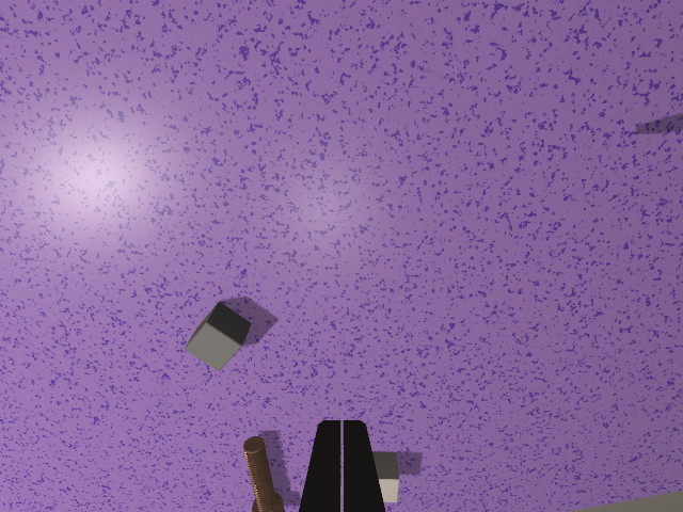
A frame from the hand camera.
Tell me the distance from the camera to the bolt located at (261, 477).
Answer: 394 millimeters.
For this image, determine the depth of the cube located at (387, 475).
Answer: 383 millimeters.
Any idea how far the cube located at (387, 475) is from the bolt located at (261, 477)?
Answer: 119 millimeters.
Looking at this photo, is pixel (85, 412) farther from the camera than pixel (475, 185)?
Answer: Yep.
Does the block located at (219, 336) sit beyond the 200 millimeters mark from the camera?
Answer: Yep.
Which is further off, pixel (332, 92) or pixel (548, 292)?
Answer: Pixel (548, 292).
